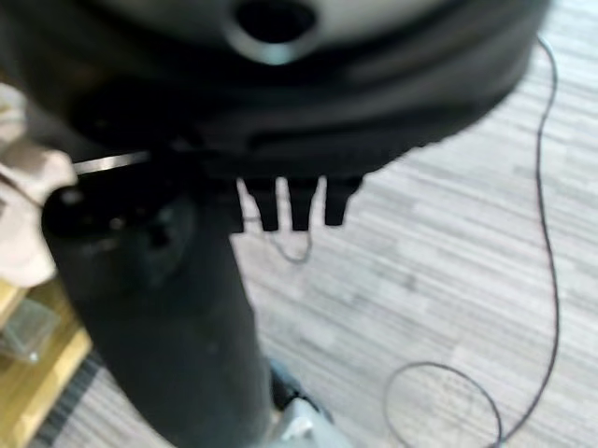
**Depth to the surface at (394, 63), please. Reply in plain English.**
I'd estimate 6.0 cm.

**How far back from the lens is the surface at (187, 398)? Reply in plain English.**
8.5 cm from the camera.

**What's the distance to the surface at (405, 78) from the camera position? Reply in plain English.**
About 6.3 cm.

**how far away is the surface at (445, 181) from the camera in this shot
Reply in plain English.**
Its depth is about 64.5 cm.

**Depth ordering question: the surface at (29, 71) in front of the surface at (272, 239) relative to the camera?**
yes

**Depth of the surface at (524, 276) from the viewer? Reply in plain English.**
The depth is 55.0 cm.

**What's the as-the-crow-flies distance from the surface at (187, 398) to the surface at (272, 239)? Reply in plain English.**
Roughly 56.2 cm.

